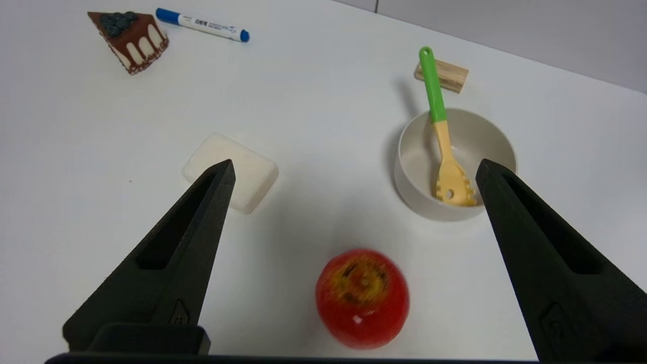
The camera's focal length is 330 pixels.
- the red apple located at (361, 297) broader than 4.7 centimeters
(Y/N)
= Y.
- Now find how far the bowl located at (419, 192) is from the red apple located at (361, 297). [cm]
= 11.5
